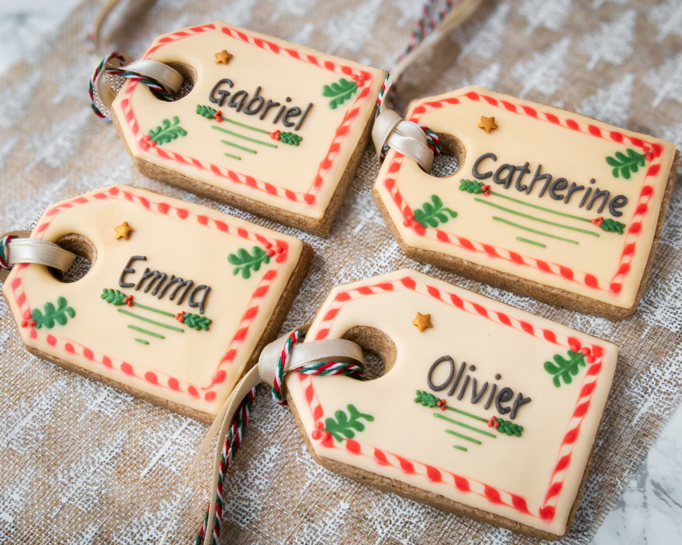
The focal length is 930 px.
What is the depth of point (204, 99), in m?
0.323
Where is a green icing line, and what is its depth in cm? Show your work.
Position in the image: (534, 218)
Edge pixels: (475, 200), (597, 235)
Apparent size = √((597 - 475)² + (235 - 200)²) = 127 px
Physical size ≈ 4.2 cm
Distance = focal length × physical size / apparent size = 930 × 4.2 / 127 = 30.8 cm
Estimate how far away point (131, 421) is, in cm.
30.7
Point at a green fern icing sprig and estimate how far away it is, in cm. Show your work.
Position in the image: (346, 423)
Edge pixels: (324, 430), (371, 415)
Apparent size = √((371 - 324)² + (430 - 415)²) = 49 px
Physical size ≈ 1.5 cm
Distance = focal length × physical size / apparent size = 930 × 1.5 / 49 = 28.5 cm
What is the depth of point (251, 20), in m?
0.367
